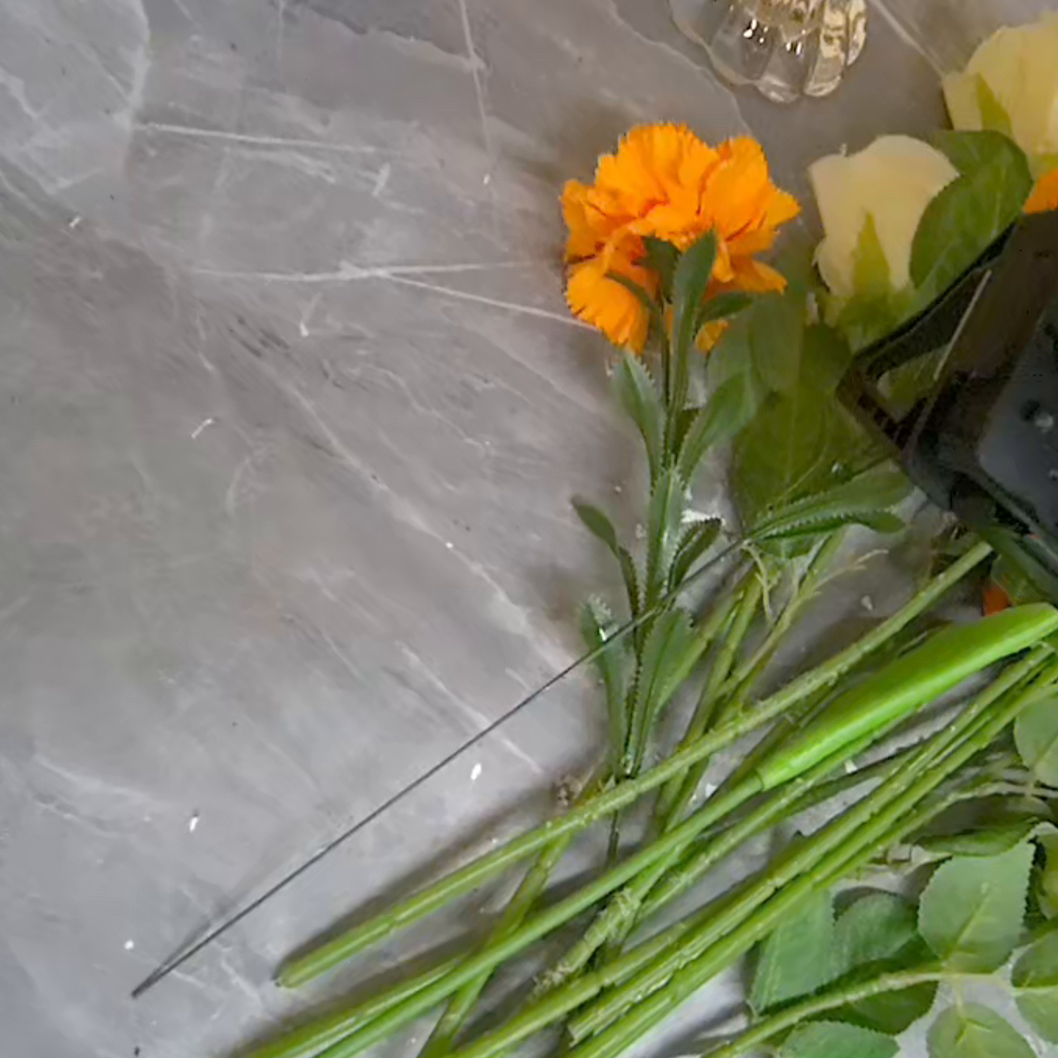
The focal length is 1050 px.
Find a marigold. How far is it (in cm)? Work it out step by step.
Pixel: (681, 223)
Opposite edges: (565, 270), (773, 181)
Apparent span = √((773 − 565)² + (270 − 181)²) = 226 px
Real span ≈ 6.9 cm
Depth = focal length × real span / apparent span = 1050 × 6.9 / 226 = 32.1 cm
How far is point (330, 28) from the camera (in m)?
0.31
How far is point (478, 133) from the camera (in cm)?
33.0
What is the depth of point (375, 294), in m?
0.31
